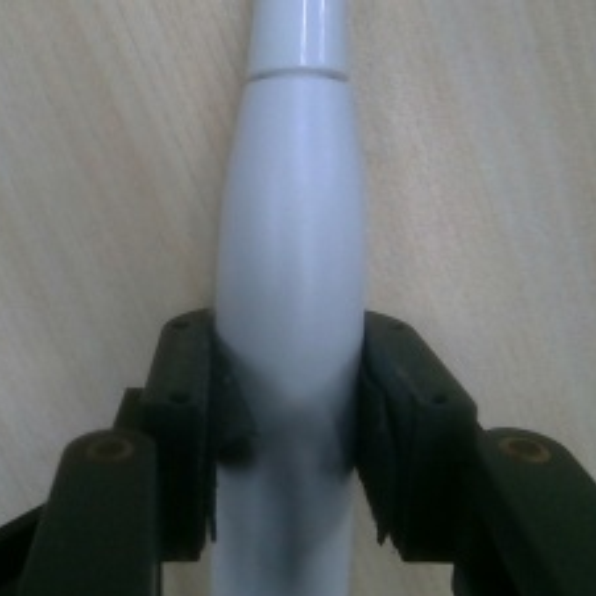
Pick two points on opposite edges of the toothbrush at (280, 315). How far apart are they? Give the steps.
Physical span ≈ 2.2 cm
Endpoints: (216, 315), (361, 317)
Span in pixels = √((361 - 216)² + (317 - 315)²) = 145 px
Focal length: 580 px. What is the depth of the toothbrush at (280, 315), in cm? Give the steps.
Distance = focal length × physical span / span in pixels = 580 × 2.2 / 145 = 8.8 cm
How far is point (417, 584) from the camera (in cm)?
12.7
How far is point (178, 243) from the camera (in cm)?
10.9
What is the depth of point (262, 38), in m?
0.08
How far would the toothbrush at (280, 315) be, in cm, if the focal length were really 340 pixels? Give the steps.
Distance = focal length × physical span / span in pixels = 340 × 2.2 / 145 = 5.2 cm
